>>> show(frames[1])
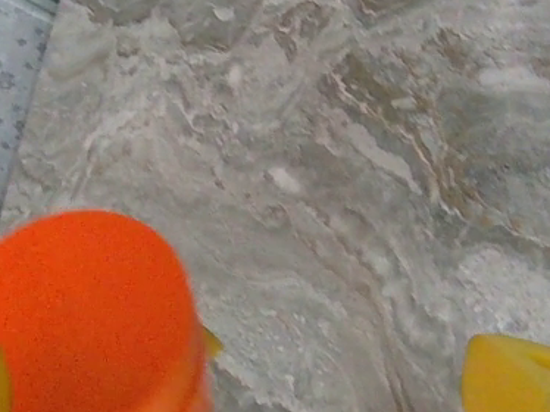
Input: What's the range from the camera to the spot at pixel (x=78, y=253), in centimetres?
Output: 11.9 centimetres.
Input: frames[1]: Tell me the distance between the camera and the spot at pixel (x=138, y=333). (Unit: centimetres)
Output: 11.0 centimetres.
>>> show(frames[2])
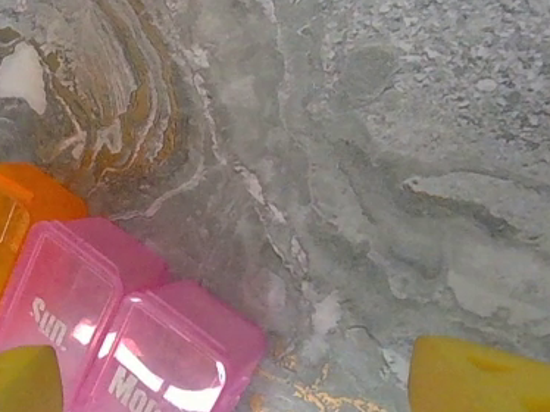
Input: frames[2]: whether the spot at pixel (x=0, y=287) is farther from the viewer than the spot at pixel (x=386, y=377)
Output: Yes.
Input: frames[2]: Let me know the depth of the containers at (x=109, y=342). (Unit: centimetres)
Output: 12.1 centimetres.
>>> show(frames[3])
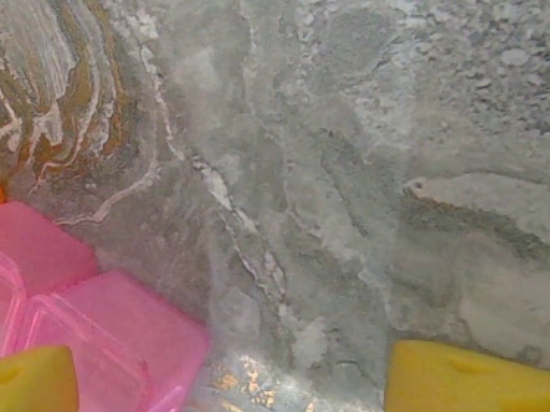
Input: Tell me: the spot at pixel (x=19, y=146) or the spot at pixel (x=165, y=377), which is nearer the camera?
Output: The spot at pixel (x=165, y=377).
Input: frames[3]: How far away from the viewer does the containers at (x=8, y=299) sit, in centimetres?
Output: 9.8 centimetres.
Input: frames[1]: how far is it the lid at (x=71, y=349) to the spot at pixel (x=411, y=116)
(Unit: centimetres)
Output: 28.1 centimetres.
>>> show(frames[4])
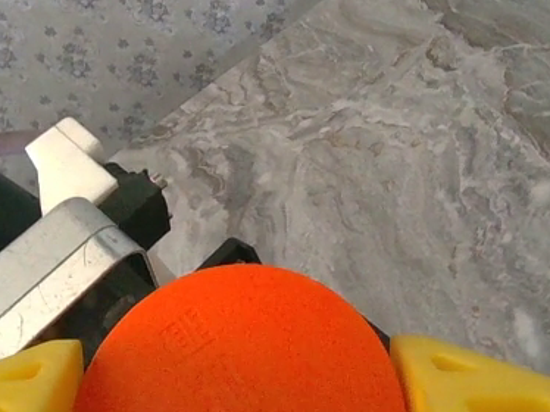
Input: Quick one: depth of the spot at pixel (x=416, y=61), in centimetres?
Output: 57.1 centimetres.
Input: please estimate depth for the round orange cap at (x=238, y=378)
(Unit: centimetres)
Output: 7.9 centimetres.
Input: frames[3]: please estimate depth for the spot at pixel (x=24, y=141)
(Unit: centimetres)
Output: 12.2 centimetres.
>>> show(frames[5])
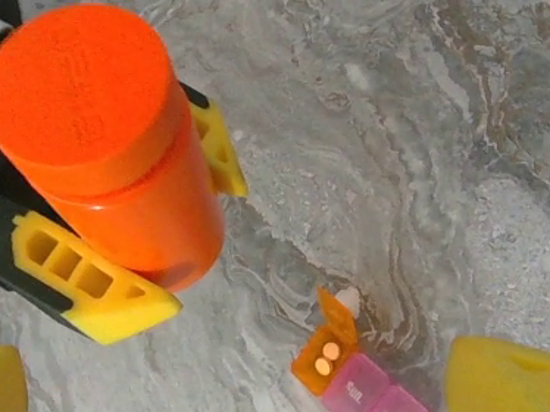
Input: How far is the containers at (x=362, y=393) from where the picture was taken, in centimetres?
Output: 35.4 centimetres.
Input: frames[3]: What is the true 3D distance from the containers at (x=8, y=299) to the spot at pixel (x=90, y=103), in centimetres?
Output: 4.1 centimetres.
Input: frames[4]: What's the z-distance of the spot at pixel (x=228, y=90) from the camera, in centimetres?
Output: 66.0 centimetres.
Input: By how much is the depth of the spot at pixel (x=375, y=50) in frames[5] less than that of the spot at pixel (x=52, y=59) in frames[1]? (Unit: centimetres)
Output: 22.9 centimetres.
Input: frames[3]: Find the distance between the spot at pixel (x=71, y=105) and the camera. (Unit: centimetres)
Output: 11.5 centimetres.
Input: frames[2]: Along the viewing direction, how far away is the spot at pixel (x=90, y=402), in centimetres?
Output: 12.4 centimetres.
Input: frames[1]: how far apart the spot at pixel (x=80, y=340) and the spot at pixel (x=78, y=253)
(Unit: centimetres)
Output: 1.9 centimetres.
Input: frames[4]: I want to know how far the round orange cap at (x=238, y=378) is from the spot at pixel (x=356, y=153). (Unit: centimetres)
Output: 46.7 centimetres.
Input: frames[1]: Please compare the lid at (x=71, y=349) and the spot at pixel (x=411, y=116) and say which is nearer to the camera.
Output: The lid at (x=71, y=349).
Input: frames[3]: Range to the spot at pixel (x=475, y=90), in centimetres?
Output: 8.6 centimetres.
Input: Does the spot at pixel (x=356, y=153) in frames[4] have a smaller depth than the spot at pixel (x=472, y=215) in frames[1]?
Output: No.
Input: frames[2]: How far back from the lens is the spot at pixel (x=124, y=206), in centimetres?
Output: 14.5 centimetres.
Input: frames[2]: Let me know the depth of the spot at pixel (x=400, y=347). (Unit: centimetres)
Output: 12.3 centimetres.
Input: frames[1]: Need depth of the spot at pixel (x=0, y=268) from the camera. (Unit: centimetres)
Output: 11.6 centimetres.
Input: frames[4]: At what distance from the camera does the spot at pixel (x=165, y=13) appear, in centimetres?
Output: 67.1 centimetres.
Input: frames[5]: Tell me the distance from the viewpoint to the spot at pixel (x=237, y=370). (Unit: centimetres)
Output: 42.5 centimetres.
